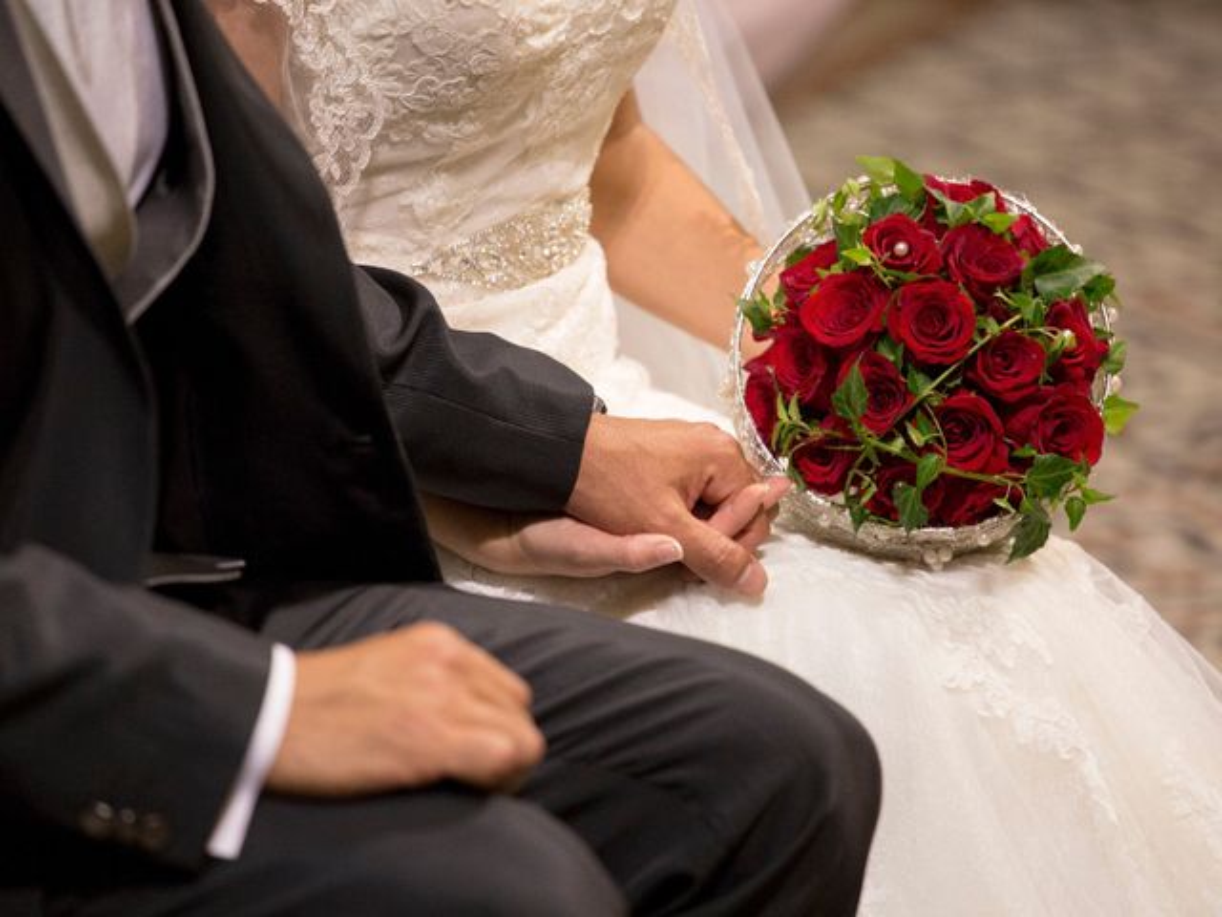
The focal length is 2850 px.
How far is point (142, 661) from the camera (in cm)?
140.5
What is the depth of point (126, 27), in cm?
158.5
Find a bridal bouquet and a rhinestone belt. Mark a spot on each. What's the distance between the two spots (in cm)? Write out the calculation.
Bridal bouquet: pixel (932, 367), depth ≈ 175.9 cm
Rhinestone belt: pixel (505, 247), depth ≈ 196.2 cm
Difference across the image ≈ 28.6 cm
Depth difference = 196.2 − 175.9 = 20.3 cm
Total distance = √(difference across the image² + depth difference²) = √(28.6² + 20.3²) = 35.1 cm
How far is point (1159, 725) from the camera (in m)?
1.830
